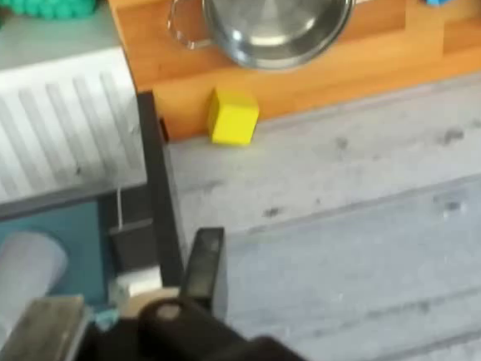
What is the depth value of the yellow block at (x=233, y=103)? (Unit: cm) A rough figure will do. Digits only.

44

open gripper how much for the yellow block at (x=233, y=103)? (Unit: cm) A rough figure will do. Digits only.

4

